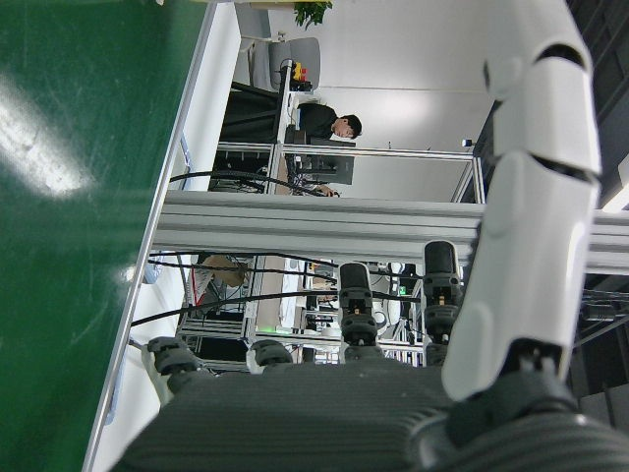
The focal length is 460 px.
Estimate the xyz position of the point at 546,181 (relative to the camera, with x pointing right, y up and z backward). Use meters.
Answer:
(0.077, 0.019, -0.152)

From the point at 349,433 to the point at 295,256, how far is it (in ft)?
1.12

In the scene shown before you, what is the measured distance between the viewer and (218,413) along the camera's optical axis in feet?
0.49

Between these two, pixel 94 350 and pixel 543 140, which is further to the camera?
pixel 94 350

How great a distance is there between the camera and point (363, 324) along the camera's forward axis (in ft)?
1.20

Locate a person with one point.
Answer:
(329,122)

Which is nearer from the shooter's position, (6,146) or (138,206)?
(6,146)

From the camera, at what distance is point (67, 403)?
22.4 centimetres

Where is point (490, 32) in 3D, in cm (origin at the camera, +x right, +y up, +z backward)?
(7.5, 8.9, -19.5)

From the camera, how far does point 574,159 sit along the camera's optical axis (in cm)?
15.2

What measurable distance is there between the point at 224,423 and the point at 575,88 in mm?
168

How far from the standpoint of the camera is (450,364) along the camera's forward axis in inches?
6.29

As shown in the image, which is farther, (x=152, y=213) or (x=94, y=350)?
(x=152, y=213)

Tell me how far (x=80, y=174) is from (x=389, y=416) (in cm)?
18.1

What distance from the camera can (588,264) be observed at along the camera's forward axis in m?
0.45

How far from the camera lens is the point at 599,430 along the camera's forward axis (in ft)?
0.41

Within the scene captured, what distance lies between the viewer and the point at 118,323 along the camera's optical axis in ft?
0.90

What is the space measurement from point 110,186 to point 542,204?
0.708 feet
